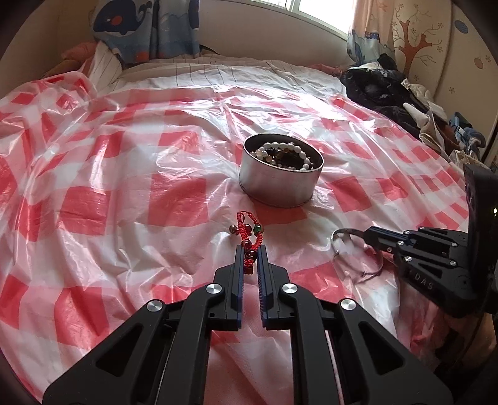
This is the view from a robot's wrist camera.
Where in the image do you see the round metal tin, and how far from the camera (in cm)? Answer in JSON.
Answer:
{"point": [280, 169], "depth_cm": 18.4}
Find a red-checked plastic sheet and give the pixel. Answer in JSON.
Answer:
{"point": [130, 193]}
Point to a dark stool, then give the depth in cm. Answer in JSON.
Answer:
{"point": null, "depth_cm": null}
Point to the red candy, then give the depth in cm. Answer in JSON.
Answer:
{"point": null, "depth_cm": null}
